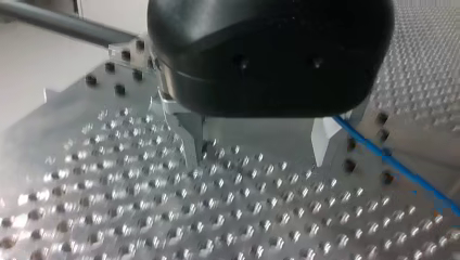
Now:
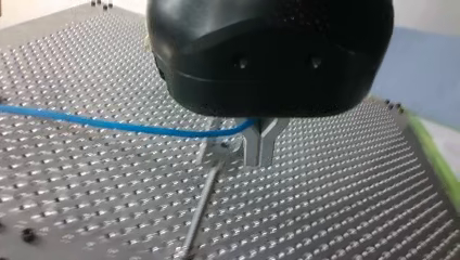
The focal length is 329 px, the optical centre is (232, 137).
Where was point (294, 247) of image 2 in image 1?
out of view
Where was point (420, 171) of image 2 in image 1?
out of view
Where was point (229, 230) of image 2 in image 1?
out of view
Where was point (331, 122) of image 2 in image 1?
out of view
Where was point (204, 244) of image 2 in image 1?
out of view
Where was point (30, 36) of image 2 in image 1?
out of view
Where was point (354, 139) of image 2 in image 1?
out of view
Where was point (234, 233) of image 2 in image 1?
out of view
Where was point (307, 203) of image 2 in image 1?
out of view
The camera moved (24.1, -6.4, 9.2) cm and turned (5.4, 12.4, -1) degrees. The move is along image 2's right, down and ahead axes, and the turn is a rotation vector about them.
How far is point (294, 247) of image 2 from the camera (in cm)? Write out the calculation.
In image 1: out of view, so can't triangulate
Depth by eye ≈ 35.0 cm
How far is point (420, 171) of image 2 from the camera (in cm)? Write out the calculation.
In image 1: out of view, so can't triangulate
Depth by eye ≈ 59.0 cm
